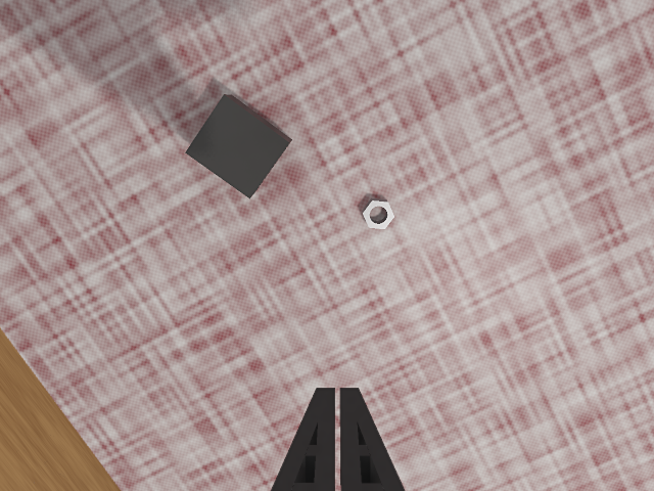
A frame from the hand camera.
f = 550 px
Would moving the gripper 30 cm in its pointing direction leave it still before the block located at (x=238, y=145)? no
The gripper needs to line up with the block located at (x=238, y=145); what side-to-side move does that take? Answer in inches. 1.6 in to the left
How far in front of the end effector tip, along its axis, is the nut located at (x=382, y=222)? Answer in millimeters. 146 mm
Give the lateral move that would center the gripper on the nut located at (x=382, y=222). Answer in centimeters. 2.1 cm to the right
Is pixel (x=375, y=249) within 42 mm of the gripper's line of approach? yes
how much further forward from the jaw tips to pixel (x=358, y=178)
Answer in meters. 0.151 m
